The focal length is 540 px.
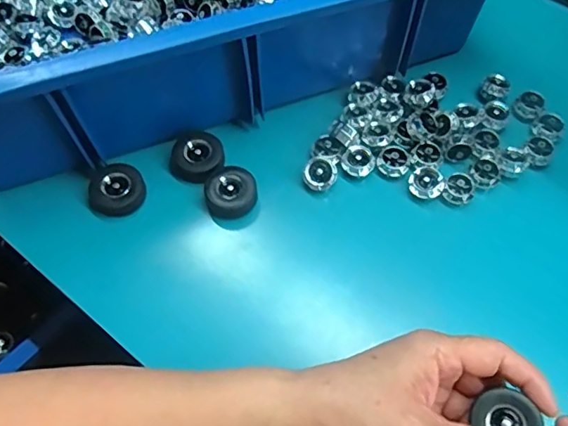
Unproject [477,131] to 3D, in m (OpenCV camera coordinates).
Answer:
(0.154, -0.065, 0.419)

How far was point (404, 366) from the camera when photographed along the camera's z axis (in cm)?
27.6

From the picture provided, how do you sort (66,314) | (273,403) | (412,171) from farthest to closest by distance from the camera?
1. (66,314)
2. (412,171)
3. (273,403)

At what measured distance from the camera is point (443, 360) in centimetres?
27.9

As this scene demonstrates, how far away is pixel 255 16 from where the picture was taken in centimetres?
34.5

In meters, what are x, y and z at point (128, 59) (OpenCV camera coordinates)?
(-0.093, -0.093, 0.331)

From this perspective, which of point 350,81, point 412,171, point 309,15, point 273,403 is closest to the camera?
point 273,403

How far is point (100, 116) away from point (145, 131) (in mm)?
38

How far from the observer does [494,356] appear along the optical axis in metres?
0.282

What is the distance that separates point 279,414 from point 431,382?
0.080m

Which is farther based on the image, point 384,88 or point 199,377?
point 384,88

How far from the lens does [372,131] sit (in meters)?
0.422

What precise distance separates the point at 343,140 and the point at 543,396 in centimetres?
22.6

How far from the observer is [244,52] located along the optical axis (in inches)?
14.13

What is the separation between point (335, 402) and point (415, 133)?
228mm

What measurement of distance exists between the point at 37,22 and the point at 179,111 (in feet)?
0.538

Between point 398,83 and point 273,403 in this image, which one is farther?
point 398,83

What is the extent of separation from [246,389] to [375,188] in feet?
0.635

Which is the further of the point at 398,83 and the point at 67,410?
the point at 398,83

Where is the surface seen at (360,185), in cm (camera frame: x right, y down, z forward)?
(6.0, -2.2, 41.4)

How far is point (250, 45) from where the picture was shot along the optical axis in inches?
14.03

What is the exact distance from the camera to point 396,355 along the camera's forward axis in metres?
0.282

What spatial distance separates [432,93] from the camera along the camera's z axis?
42.9cm
